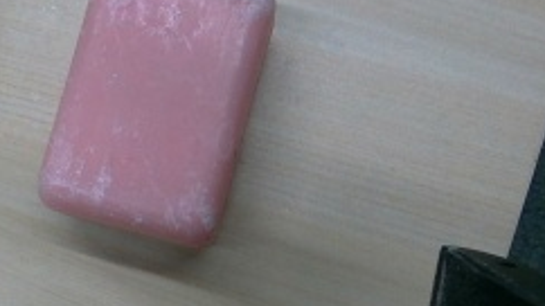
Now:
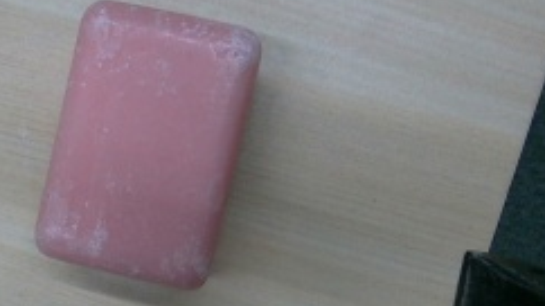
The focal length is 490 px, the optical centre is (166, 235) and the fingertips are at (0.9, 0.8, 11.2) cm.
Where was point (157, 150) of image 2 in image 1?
[166, 95]
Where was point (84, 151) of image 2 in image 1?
[92, 97]
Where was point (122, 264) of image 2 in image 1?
[125, 212]
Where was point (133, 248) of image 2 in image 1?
[137, 195]
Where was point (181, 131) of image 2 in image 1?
[191, 77]
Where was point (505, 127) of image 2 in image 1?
[530, 95]
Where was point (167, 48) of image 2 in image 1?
out of view
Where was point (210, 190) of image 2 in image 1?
[219, 136]
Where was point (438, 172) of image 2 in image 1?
[460, 141]
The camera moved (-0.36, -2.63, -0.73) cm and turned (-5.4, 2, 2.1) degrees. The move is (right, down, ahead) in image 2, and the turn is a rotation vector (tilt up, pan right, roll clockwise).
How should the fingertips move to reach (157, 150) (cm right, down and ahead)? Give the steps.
Same point in image 1: (166, 95)
Lens distortion: small
Corrected for the turn = (166, 95) rotated by (5.4, -2, -2.1) degrees = (142, 44)
Disparity in y = 44 - 150 = -106 px
Pixels from centre = 44 - 235 = -191 px
Depth = (focal length × move down - pixels from centre × move ahead) / disparity = (490 × (-2.63) - (-191) × (-0.73)) / (-106) = (-1288.7 - 139.43) / (-106) = -1428.13 / (-106) = 13.5 cm
Right of the camera = (x - centre x) × depth / focal length = (157 - 166) × 13.5 / 490 = -0.2 cm
Down from the camera = (y - centre y) × depth / focal length = (150 - 235) × 13.5 / 490 = -2.3 cm
Offset = (right, down, depth) - fingertips = (-0.2, -2.3, 13.5) - (0.9, 0.8, 11.2) = (-1.1, -3.1, 2.3) cm
Is that point where the fingertips would close? no
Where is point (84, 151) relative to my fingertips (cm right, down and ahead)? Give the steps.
Same point in image 1: (92, 97)
Lens distortion: small
Corrected for the turn = (92, 97) rotated by (5.4, -2, -2.1) degrees = (66, 48)
Disparity in y = 48 - 151 = -103 px
Pixels from centre = 48 - 235 = -187 px
Depth = (focal length × move down - pixels from centre × move ahead) / disparity = (490 × (-2.63) - (-187) × (-0.73)) / (-103) = (-1288.7 - 136.51) / (-103) = -1425.21 / (-103) = 13.8 cm
Right of the camera = (x - centre x) × depth / focal length = (84 - 166) × 13.8 / 490 = -2.3 cm
Down from the camera = (y - centre y) × depth / focal length = (151 - 235) × 13.8 / 490 = -2.4 cm
Offset = (right, down, depth) - fingertips = (-2.3, -2.4, 13.8) - (0.9, 0.8, 11.2) = (-3.2, -3.2, 2.6) cm
Is that point where the fingertips would close? no
